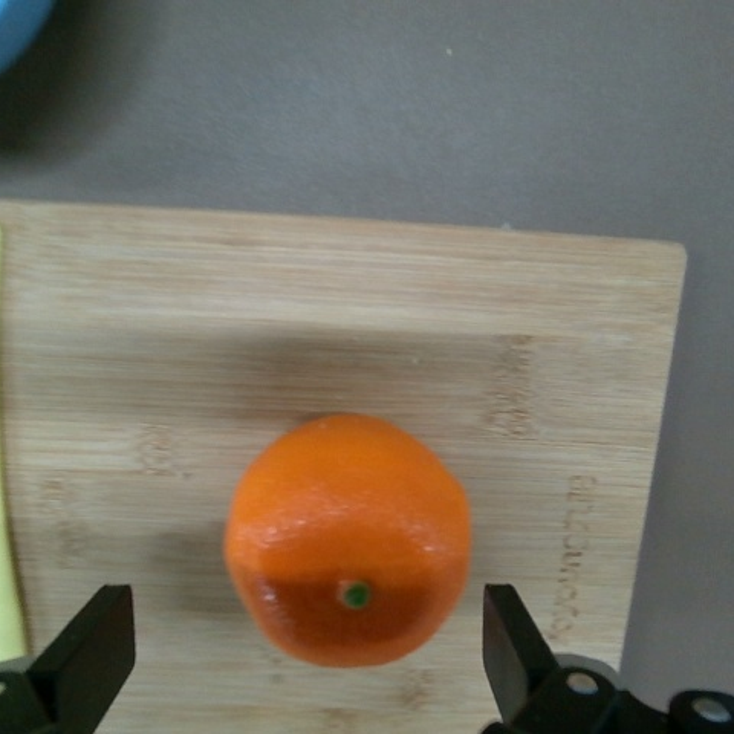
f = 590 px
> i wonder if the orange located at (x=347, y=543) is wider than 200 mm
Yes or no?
no
